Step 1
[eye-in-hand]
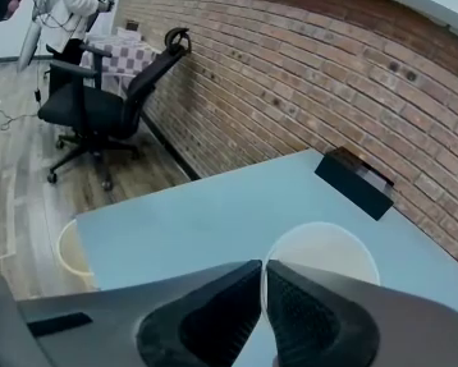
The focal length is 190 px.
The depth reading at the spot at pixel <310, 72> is 27.5 inches.
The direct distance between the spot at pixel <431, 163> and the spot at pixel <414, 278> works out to 16.3 inches.
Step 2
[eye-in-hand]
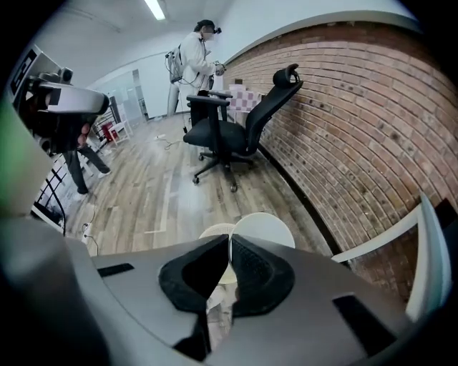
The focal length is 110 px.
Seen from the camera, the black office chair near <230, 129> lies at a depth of 36.9 inches.
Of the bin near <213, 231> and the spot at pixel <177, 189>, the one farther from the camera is the spot at pixel <177, 189>.
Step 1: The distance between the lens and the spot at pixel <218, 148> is 49.0 inches.
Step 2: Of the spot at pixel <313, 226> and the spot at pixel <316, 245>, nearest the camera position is the spot at pixel <316, 245>.
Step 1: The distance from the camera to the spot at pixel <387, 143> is 21.7 inches.
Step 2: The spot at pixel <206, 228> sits 30.0 inches from the camera.
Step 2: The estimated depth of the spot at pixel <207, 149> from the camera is 60.9 inches.
